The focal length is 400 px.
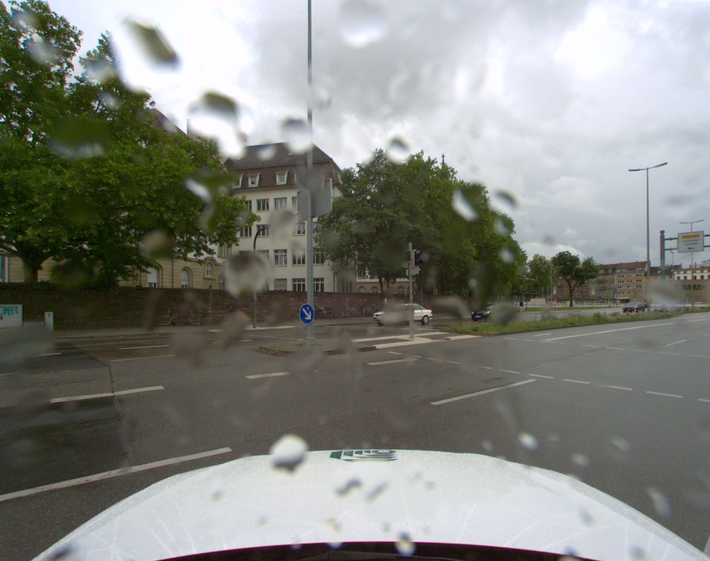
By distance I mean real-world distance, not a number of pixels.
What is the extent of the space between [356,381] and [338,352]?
3.71 metres

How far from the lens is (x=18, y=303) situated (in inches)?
763

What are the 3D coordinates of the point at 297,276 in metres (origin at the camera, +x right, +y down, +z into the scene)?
(-6.81, -0.46, 47.91)

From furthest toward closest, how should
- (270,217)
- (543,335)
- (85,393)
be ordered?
(270,217) → (543,335) → (85,393)

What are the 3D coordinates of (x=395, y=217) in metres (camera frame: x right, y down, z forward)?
(3.74, -5.71, 37.54)

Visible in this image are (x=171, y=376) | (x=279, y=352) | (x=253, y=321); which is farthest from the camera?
(x=253, y=321)

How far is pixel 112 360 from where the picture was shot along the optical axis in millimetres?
9159

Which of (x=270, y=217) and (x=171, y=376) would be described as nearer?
(x=171, y=376)

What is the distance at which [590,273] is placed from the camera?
74.7m

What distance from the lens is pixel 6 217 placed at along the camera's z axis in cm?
1544

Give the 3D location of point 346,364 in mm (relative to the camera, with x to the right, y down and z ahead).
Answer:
(-192, 1876, 9003)

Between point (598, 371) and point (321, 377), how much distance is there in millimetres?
5817

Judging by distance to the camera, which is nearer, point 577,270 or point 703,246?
point 703,246

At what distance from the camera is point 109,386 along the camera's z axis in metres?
6.54

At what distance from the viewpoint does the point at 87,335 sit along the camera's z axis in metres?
18.4

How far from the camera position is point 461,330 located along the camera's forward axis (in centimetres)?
1643

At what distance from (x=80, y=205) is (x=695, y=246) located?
44.4m

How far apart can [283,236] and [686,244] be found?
39872 millimetres

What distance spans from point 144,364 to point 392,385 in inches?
214

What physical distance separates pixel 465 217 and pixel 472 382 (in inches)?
1650

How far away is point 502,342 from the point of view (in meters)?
13.3

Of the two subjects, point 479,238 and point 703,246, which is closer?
point 703,246

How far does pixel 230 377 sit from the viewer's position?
7312 millimetres
